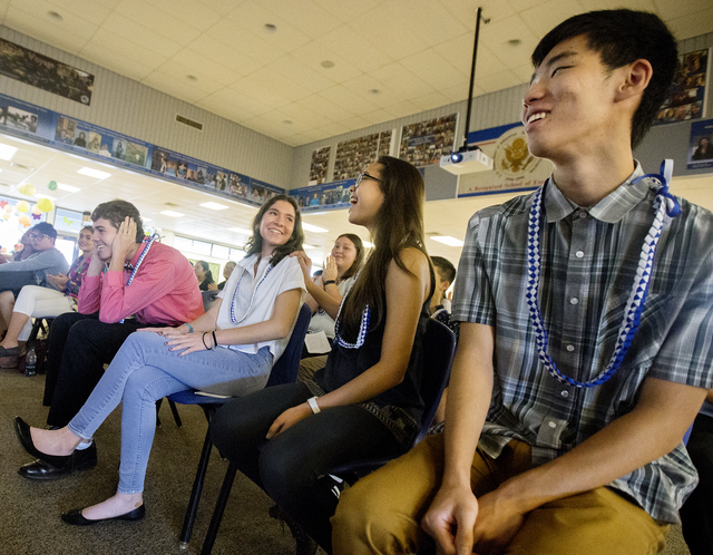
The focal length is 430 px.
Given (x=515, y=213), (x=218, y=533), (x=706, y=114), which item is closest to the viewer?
(x=515, y=213)

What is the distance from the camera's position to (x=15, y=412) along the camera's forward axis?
2.48 meters

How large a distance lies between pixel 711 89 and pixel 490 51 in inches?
89.4

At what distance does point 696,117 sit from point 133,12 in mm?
6358

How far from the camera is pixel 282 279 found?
185 centimetres

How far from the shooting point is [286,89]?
21.7ft

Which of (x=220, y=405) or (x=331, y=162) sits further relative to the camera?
(x=331, y=162)

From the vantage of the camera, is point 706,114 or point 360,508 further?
point 706,114

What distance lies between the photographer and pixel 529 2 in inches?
167

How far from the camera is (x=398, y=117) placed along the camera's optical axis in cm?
704

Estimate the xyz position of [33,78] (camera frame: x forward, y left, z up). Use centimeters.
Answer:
(607, 454, 280)

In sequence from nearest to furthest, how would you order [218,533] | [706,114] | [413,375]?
[413,375] → [218,533] → [706,114]

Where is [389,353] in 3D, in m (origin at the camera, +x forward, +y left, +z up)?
(1.23, -0.09, -0.22)

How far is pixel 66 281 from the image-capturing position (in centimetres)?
407

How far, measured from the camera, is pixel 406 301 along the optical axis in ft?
4.20

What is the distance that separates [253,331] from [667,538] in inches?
82.1

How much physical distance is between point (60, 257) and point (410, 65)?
4.58 m

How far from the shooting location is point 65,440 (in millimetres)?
1701

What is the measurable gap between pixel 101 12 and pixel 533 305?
6526mm

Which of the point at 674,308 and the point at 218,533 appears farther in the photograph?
the point at 218,533

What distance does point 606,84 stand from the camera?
862 millimetres

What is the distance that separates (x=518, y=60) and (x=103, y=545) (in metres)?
5.89

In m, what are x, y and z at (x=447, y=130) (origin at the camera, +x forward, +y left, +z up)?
(6.39, -1.34, 2.17)
